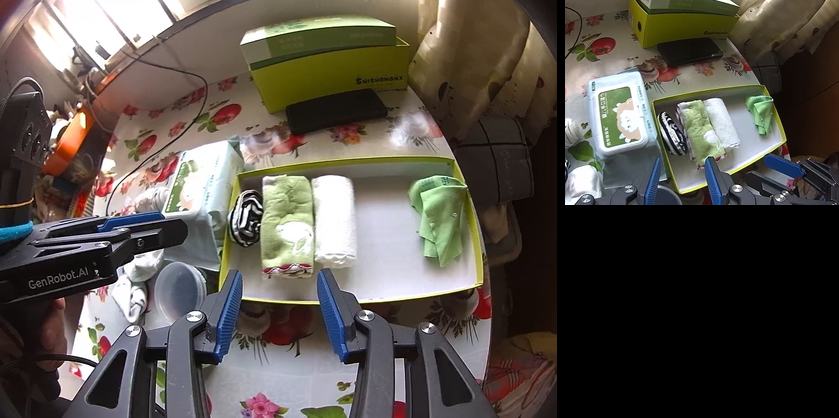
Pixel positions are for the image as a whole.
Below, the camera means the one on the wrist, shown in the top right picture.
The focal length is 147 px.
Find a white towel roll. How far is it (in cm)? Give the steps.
Pixel: (721, 122)
Opposite edges: (711, 98), (733, 149)
Apparent size = sqrt((733 - 711)**2 + (149 - 98)**2) = 56 px
Physical size ~ 10.2 cm
Depth = focal length * physical size / apparent size = 147 * 10.2 / 56 = 26.8 cm
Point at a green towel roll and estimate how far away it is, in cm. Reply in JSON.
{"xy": [701, 127], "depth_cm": 23.2}
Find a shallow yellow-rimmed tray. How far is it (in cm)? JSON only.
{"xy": [781, 140], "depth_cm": 30.3}
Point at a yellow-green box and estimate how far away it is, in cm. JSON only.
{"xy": [682, 17], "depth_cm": 25.9}
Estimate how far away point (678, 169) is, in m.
0.237
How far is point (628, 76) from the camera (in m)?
0.207
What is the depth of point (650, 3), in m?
0.195
